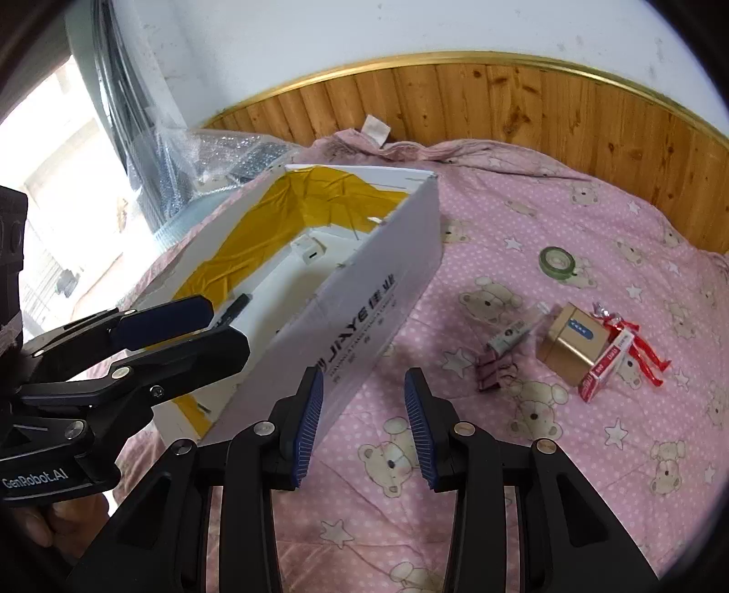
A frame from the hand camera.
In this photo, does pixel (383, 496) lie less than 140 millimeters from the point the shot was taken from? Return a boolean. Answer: False
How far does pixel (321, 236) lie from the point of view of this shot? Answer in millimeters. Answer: Roughly 415 millimeters.
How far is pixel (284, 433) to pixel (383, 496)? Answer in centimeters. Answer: Roughly 16.2 centimeters.
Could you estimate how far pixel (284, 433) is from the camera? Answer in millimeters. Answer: Roughly 76 millimeters.
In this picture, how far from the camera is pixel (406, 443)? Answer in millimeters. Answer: Roughly 210 millimeters.
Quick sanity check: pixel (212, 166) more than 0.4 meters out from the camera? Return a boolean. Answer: True
